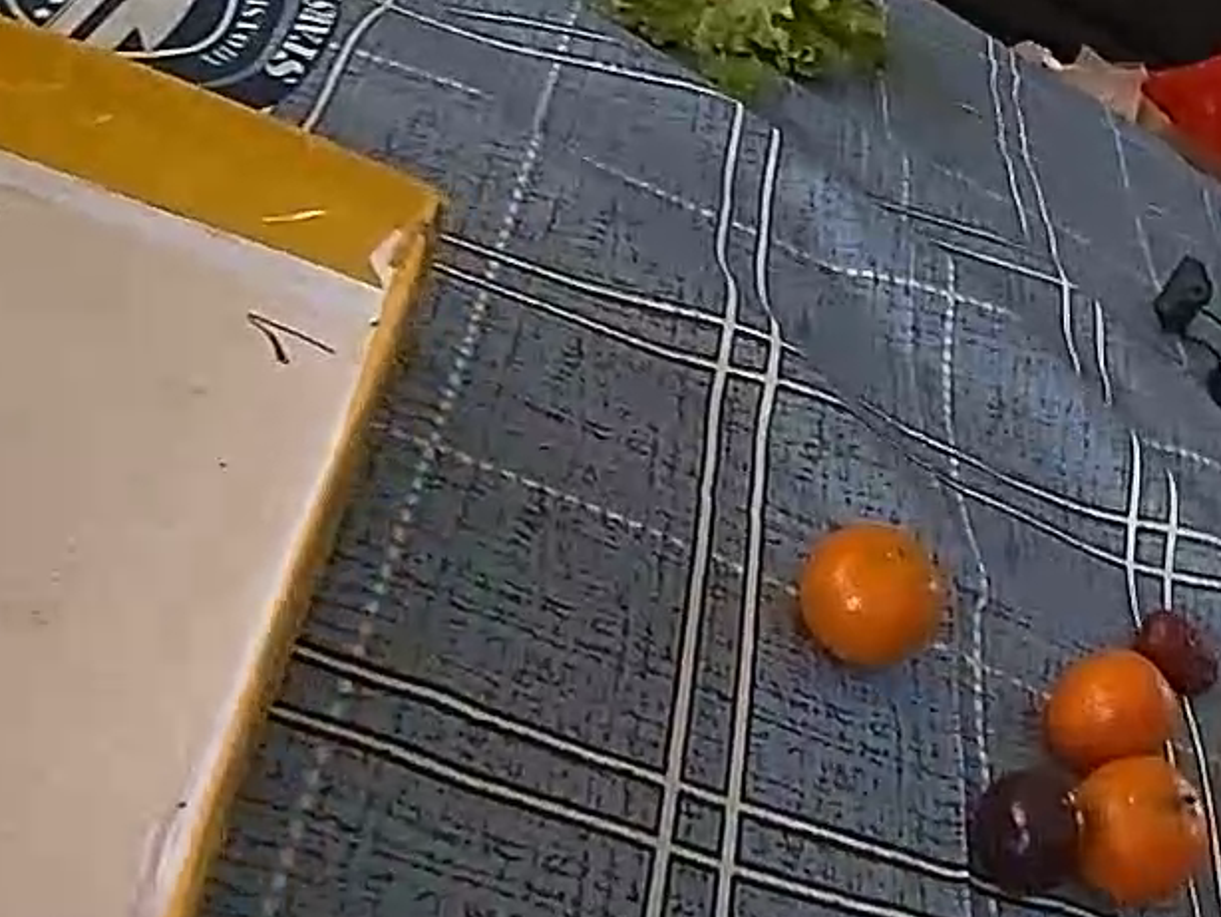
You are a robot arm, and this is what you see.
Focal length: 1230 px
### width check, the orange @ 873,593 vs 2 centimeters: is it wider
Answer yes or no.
yes

